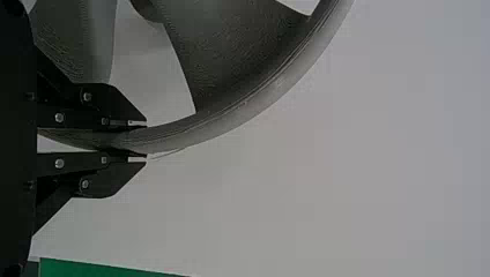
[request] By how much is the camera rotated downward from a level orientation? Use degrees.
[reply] 84
